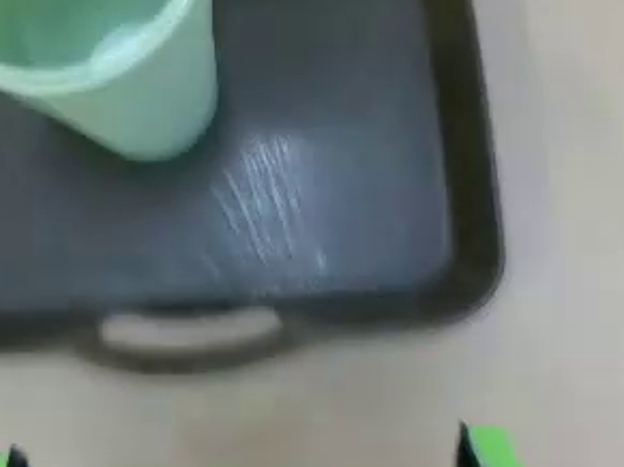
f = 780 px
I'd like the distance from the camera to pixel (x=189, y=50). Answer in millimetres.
237
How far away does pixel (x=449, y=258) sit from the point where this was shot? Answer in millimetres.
360
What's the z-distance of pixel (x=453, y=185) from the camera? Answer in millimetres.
362
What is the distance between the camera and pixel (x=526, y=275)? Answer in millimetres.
366
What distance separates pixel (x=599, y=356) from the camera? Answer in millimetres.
364
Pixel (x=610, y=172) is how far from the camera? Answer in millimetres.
374
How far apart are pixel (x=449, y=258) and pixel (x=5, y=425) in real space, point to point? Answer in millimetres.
227
